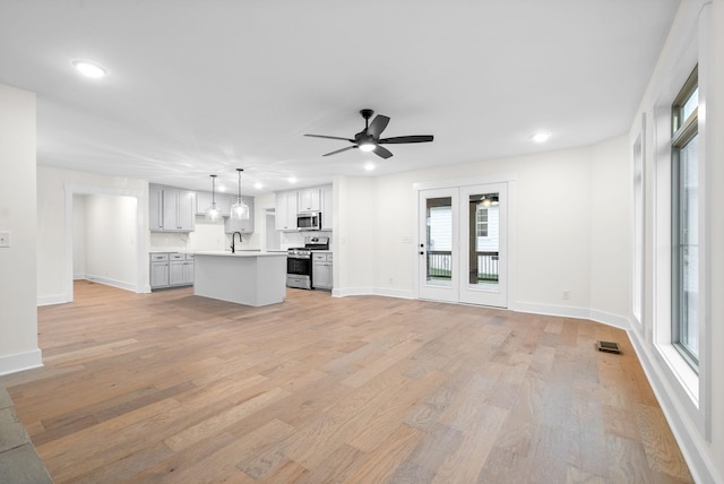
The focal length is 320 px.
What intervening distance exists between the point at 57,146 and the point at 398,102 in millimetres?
4789

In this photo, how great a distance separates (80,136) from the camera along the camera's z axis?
158 inches

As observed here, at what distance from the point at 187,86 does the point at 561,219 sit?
197 inches

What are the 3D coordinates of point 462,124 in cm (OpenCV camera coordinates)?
(117, -137, 372)

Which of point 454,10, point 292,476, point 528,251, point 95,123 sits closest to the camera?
point 292,476

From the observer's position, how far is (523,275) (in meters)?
5.05

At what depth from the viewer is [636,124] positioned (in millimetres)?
3377

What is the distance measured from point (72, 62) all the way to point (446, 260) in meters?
5.31

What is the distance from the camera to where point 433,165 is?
5754 millimetres

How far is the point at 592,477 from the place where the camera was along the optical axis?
1540 millimetres

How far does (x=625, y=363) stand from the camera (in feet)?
9.62

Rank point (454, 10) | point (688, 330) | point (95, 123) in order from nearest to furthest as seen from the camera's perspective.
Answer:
point (454, 10) < point (688, 330) < point (95, 123)

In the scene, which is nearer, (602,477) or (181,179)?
(602,477)

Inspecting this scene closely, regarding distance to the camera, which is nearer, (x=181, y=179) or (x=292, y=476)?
(x=292, y=476)

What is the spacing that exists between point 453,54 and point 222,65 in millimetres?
1735

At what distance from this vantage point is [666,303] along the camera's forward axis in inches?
98.3

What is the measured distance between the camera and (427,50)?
2252mm

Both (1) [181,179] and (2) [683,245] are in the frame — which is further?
(1) [181,179]

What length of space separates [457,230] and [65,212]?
7217 mm

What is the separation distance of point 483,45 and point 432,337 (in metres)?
2.91

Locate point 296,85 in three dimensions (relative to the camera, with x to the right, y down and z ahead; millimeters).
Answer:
(-561, -1351, 2752)

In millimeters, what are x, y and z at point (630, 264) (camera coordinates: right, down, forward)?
(3179, 261, 3775)

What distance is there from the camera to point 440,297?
5852mm
